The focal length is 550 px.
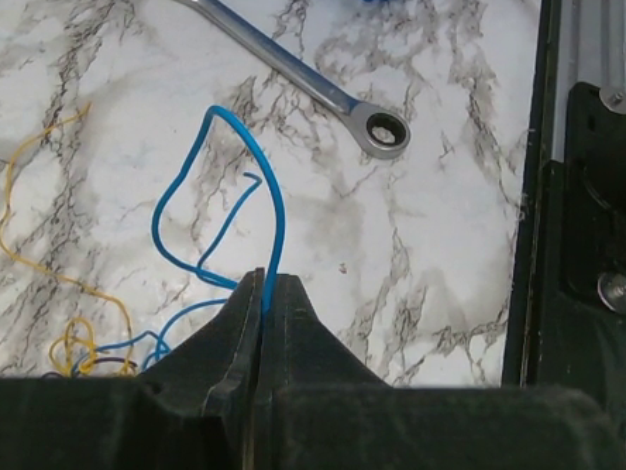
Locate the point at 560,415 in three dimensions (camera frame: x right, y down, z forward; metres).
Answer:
(0.014, 0.011, 0.033)

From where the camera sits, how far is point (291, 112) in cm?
38.0

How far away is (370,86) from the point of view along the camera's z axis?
16.08 inches

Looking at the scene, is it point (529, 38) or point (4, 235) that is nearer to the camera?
point (4, 235)

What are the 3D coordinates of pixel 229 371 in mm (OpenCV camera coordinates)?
(-13, 20, 83)

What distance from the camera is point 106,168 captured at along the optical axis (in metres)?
0.327

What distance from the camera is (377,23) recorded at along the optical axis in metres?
0.443

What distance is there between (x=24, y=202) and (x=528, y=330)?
30.7 centimetres

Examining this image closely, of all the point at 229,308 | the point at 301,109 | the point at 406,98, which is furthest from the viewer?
the point at 406,98

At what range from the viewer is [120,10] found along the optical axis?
0.388 m

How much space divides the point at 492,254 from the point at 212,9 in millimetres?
264

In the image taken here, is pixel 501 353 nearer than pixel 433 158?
Yes

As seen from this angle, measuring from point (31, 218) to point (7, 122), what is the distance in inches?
2.73

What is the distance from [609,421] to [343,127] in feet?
0.794

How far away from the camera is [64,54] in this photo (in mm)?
359

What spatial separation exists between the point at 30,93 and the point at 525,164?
343mm

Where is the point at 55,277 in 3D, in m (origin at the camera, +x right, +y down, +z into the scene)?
(-0.137, 0.023, 0.290)

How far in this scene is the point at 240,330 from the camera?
0.334ft

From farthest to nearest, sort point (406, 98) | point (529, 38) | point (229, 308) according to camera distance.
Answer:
point (529, 38) > point (406, 98) > point (229, 308)

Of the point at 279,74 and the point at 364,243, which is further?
the point at 279,74

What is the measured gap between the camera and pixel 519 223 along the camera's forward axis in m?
0.380

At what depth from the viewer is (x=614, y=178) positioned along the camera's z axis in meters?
0.380

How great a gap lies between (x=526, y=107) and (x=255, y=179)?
0.234 m
